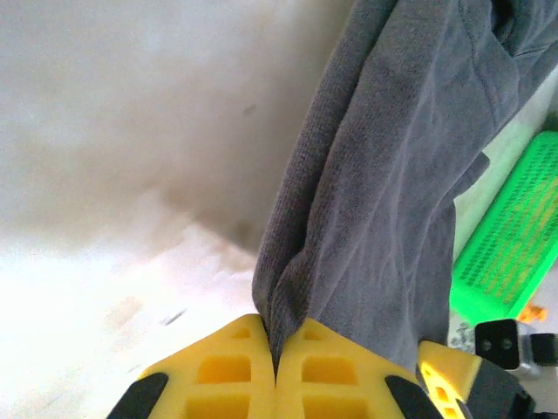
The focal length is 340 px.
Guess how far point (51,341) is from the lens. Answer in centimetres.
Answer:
9.8
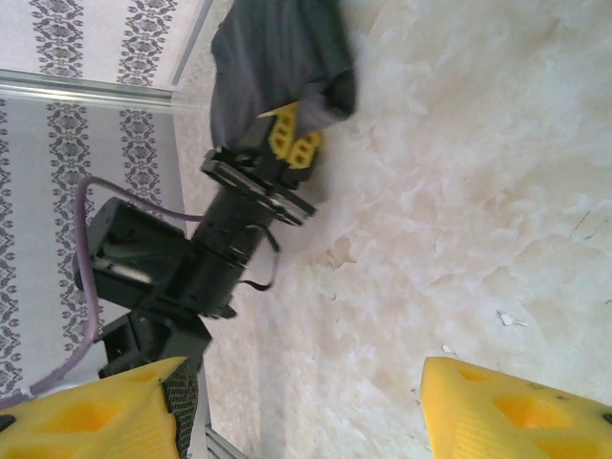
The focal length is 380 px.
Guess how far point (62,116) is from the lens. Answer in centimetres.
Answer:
76.7
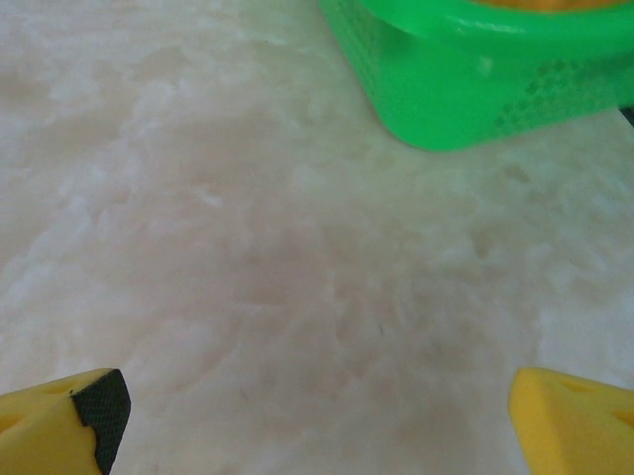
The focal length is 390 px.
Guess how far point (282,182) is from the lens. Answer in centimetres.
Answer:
19.8
